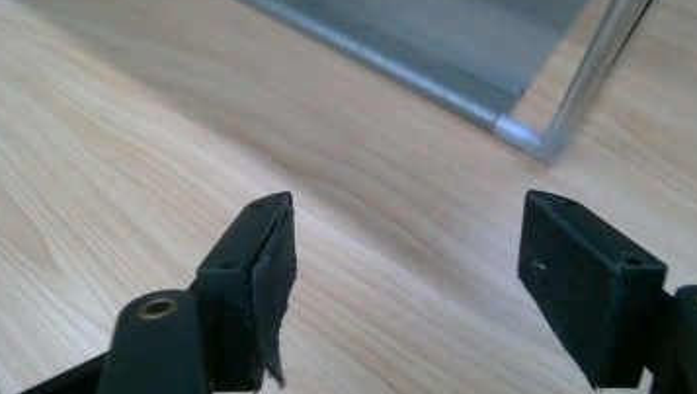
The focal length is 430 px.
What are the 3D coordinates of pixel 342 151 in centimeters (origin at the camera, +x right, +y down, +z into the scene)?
(-0.3, -2.4, 22.7)

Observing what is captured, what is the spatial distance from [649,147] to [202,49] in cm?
26.3

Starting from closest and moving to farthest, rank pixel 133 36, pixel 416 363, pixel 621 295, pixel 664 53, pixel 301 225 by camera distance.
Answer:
pixel 621 295, pixel 416 363, pixel 301 225, pixel 664 53, pixel 133 36

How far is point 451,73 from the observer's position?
241mm

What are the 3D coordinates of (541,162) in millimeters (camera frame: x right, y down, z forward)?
(100, -18, 212)

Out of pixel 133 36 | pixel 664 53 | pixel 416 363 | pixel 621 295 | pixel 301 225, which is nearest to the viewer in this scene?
pixel 621 295

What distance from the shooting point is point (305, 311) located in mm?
192

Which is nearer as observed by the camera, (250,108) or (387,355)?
(387,355)

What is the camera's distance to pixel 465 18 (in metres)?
0.26

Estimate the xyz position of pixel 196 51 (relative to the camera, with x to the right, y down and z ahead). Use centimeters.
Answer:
(-9.4, -9.1, 26.8)

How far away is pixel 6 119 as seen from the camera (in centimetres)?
25.6

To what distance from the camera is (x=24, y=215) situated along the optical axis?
0.743ft

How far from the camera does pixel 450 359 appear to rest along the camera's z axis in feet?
0.58

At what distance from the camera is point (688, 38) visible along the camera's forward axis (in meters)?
0.24

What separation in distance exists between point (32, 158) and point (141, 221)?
81 mm

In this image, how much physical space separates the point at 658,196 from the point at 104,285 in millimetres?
270

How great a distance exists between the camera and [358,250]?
0.661 ft

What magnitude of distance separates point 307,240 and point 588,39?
205 mm

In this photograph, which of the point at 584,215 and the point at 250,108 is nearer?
the point at 584,215

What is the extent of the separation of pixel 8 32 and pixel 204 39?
0.13 metres

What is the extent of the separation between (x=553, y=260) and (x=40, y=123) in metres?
0.28

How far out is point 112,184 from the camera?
23.0cm

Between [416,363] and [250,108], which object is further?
[250,108]
